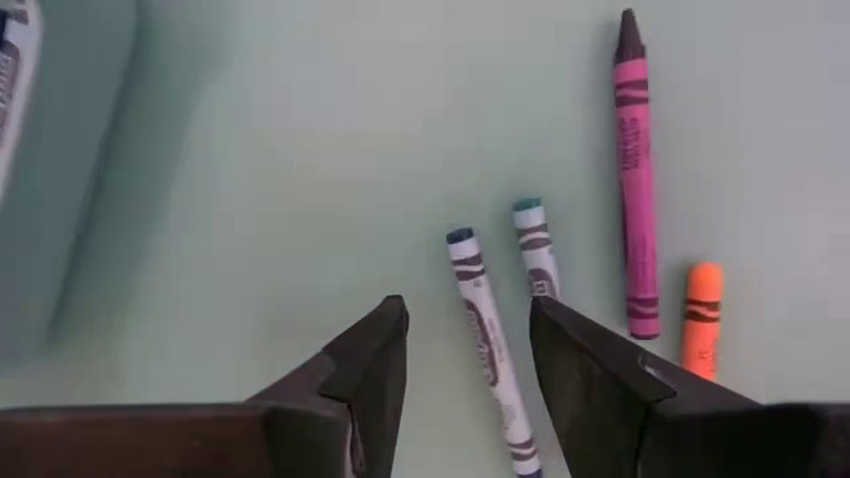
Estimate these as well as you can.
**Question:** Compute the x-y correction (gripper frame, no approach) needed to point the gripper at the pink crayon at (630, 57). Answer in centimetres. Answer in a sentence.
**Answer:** To line the gripper up with the pink crayon at (630, 57) in its own frame, it should move 4.5 centimetres to the right and 6.3 centimetres up.

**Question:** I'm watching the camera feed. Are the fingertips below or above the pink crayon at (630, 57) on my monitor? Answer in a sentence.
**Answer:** In the camera image, the fingertips are below the pink crayon at (630, 57).

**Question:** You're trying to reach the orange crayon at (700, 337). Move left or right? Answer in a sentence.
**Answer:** Horizontally, the orange crayon at (700, 337) is offset from the gripper to the right.

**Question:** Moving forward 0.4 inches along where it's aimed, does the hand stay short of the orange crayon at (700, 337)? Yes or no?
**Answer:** Yes.

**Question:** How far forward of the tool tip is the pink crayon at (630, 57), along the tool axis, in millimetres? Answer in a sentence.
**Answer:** Only counting the approach direction, the pink crayon at (630, 57) is forward of the fingertip plane by 32 millimetres.

